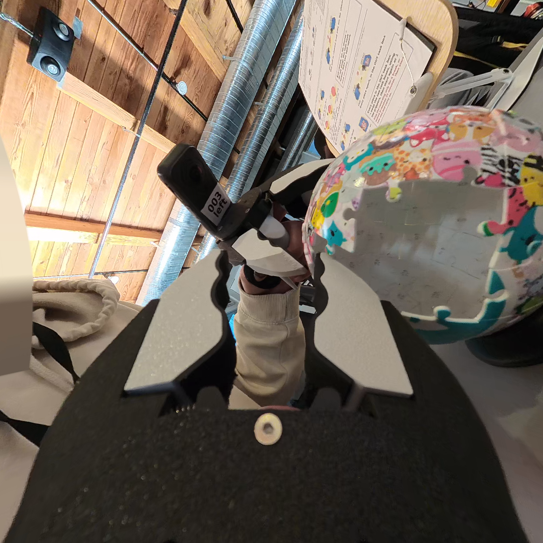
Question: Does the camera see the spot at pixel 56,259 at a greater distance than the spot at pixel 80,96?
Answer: Yes.

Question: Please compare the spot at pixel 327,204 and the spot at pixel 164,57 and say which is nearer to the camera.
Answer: The spot at pixel 327,204.

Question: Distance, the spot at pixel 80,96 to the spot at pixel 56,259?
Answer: 1.702m.

